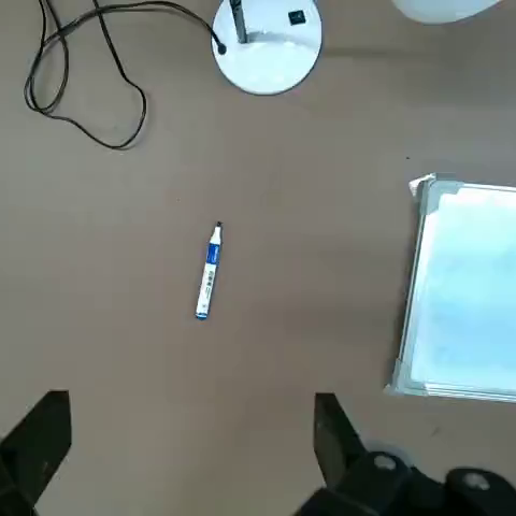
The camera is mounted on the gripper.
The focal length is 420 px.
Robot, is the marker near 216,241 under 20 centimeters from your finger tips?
No.
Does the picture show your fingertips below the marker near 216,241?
Yes.
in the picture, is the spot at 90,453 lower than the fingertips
Yes.
